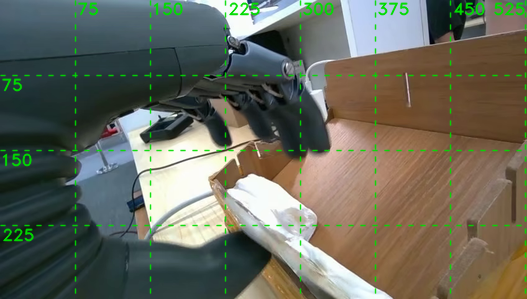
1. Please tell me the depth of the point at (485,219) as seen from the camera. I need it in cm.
9.6 cm
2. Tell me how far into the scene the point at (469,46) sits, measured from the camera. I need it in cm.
16.3 cm
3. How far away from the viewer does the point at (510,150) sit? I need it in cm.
15.9 cm
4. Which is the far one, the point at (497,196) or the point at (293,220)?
the point at (293,220)
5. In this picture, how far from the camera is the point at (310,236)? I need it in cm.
20.3 cm
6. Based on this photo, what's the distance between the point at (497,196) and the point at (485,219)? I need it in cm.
1.0 cm
